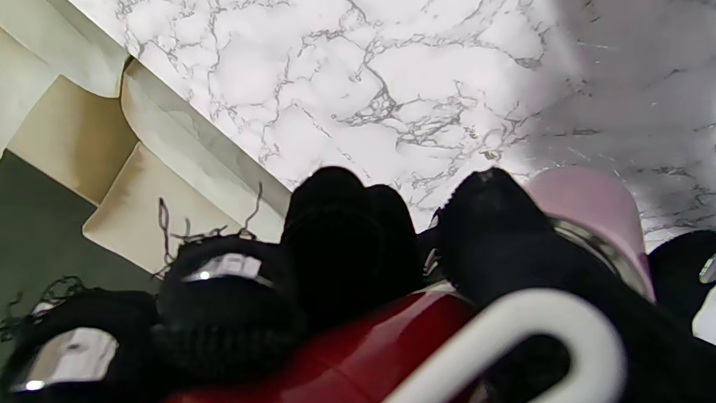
Check if the point at (542, 29) is closer to camera than the point at (219, 37). Yes.
Depth to the point at (254, 148), please. No need to be exact. Approx. 515 millimeters.
Which one is less deep in the scene, the point at (149, 22) or the point at (387, 168)? The point at (149, 22).
Say the depth of the point at (9, 107). No need to be exact. Approx. 446 millimeters.
What distance is the point at (53, 204) from the camera at? No need to be exact. Approx. 491 millimeters.
Report the point-to-point distance between the point at (542, 29) and the point at (149, 22). No need to be exact. Approx. 312 millimeters.
